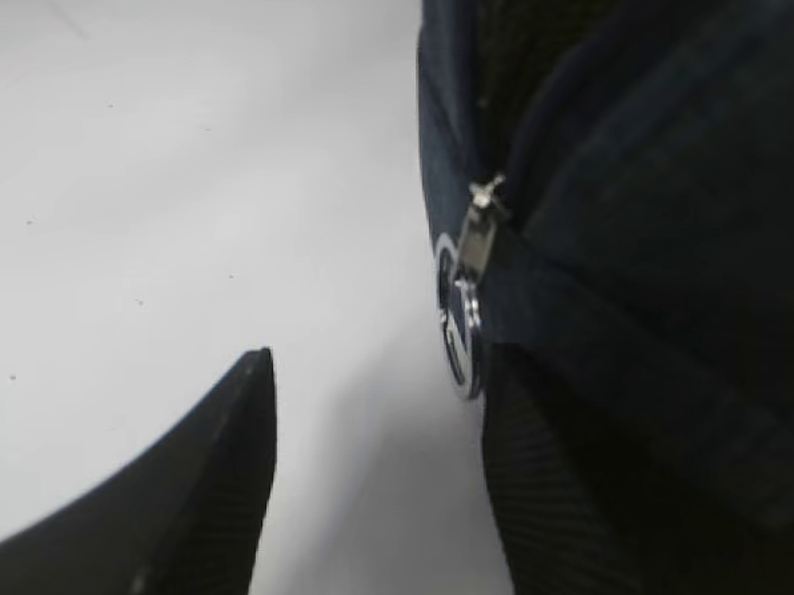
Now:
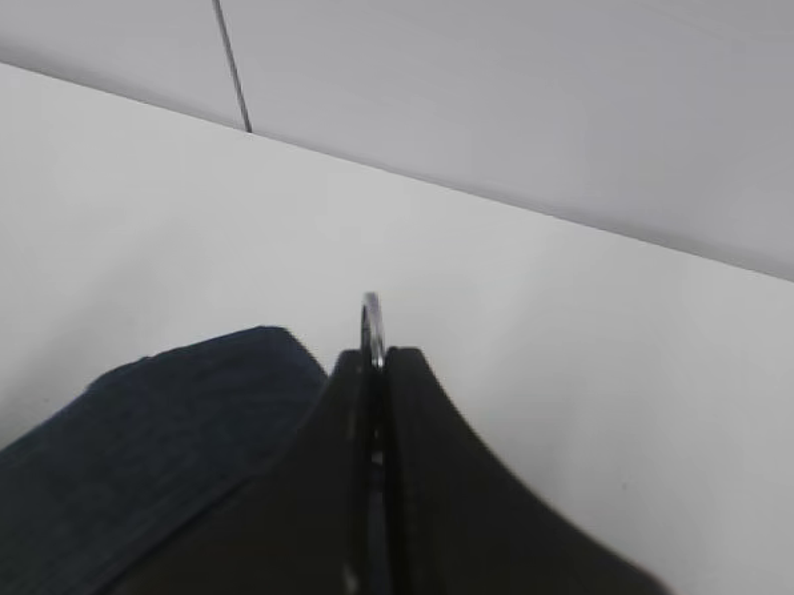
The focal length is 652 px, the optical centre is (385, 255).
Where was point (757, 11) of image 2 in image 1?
out of view
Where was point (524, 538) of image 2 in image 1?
on the gripper
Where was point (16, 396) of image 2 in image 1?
out of view
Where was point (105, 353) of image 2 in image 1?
out of view
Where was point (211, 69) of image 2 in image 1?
out of view
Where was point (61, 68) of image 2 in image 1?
out of view
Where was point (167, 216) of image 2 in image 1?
out of view
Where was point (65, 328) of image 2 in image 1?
out of view
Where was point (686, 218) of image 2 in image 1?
out of view
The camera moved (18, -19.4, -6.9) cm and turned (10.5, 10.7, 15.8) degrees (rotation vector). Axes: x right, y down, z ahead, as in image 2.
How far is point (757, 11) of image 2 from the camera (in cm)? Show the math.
In image 1: out of view, so can't triangulate
Depth ≈ 31.5 cm
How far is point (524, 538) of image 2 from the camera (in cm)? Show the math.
In image 1: it moves with the camera, so can't triangulate
Depth ≈ 6.5 cm
